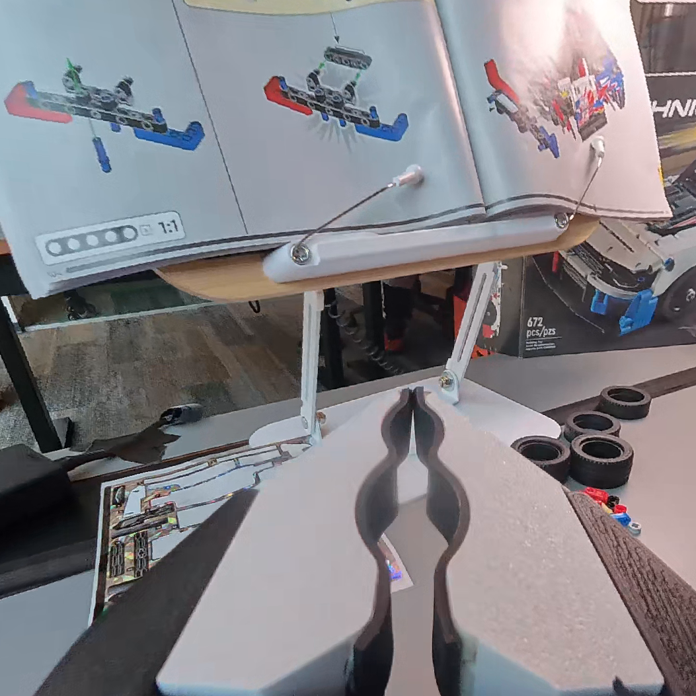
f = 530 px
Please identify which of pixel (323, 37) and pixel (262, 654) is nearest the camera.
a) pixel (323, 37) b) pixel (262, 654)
b
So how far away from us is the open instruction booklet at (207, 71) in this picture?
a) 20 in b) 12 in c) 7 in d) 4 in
b
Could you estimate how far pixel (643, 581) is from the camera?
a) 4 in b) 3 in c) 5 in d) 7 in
b
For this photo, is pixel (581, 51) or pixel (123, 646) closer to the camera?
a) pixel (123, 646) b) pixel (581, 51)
a
